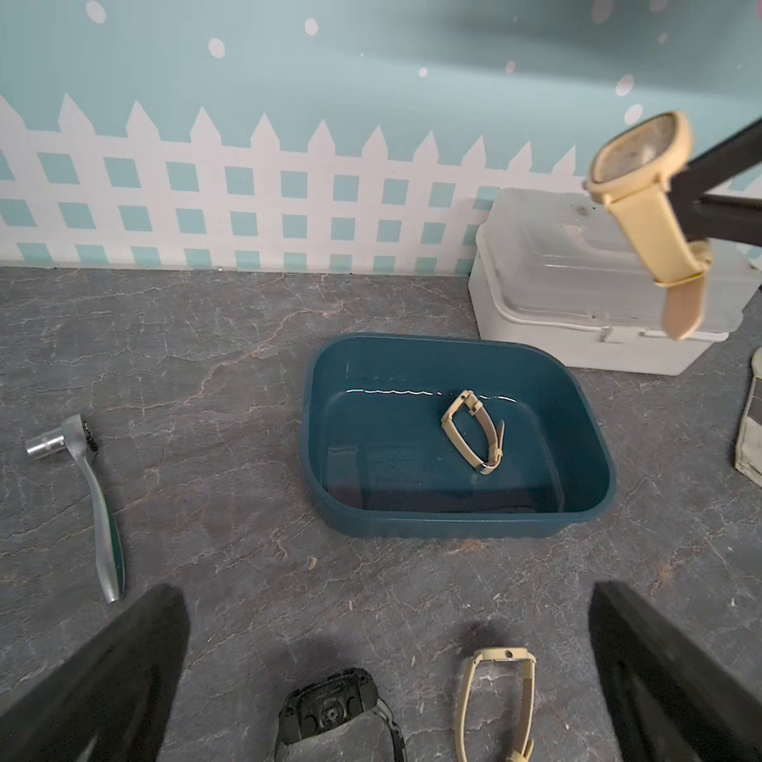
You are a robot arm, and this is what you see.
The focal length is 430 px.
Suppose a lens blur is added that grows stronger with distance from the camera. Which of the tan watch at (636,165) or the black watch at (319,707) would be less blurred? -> the tan watch
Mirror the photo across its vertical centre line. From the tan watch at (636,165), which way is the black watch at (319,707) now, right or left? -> right
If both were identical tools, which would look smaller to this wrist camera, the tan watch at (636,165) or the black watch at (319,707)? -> the black watch
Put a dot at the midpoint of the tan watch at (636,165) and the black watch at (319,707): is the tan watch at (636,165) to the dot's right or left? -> right
